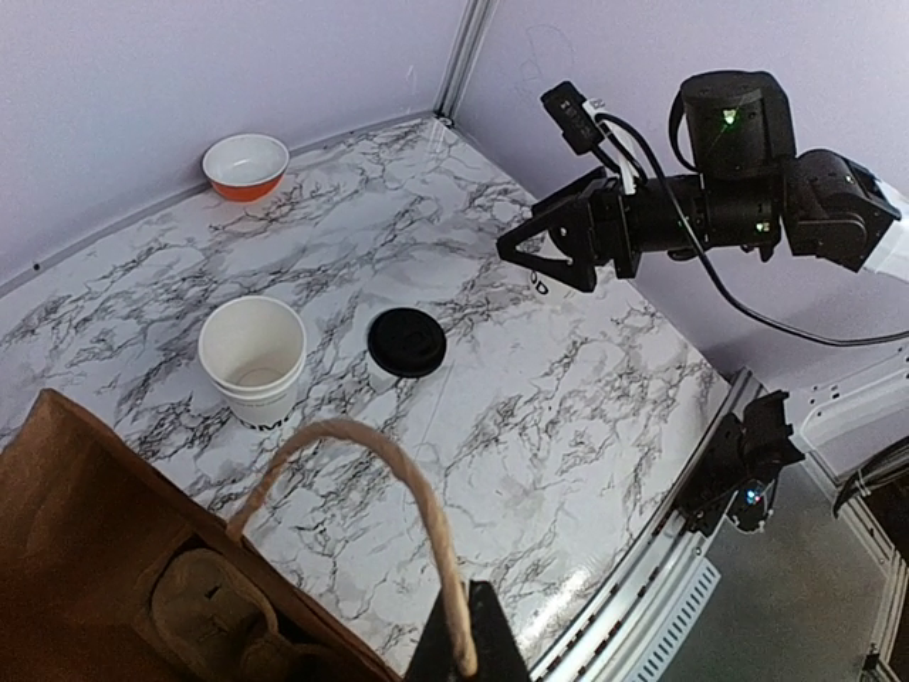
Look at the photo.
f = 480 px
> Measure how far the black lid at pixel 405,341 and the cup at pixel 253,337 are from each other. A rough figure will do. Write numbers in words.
One hundred seventy-nine millimetres.
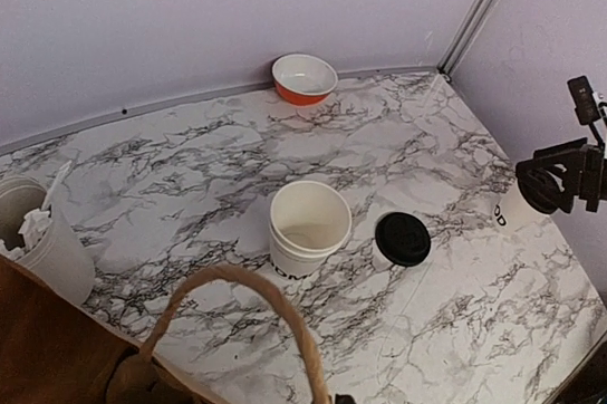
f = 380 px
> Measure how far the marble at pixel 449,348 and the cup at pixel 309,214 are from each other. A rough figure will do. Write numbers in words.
Two hundred seventy-four millimetres.
